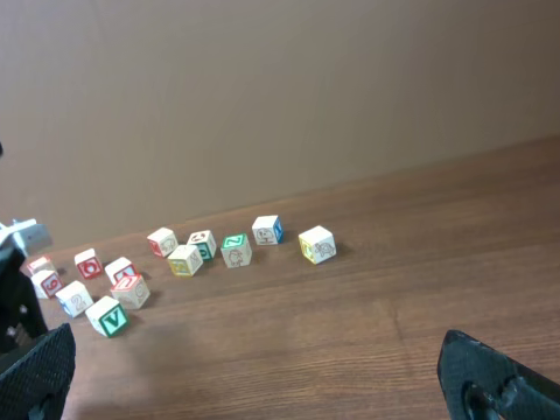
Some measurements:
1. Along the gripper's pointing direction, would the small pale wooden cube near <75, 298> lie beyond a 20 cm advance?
yes
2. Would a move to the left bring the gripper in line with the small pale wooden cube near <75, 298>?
yes
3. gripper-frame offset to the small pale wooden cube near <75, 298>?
left by 23.1 cm, down by 22.8 cm and forward by 31.2 cm
